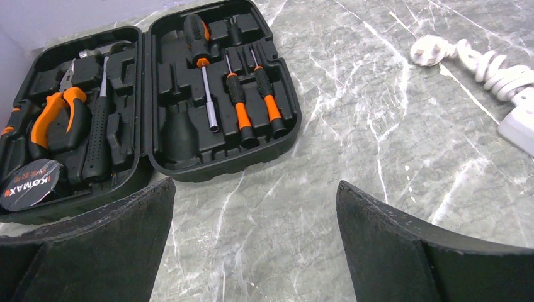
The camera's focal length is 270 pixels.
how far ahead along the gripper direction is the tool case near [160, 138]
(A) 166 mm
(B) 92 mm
B
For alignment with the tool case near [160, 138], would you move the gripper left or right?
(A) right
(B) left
B
